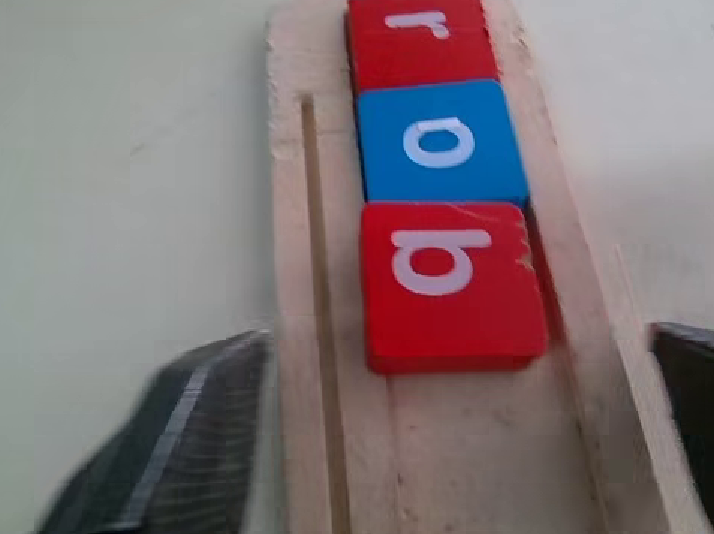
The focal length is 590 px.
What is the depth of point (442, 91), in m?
0.120
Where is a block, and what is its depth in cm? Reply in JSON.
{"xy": [449, 278], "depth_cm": 9.8}
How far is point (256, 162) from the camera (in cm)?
12.6
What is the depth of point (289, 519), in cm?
9.2
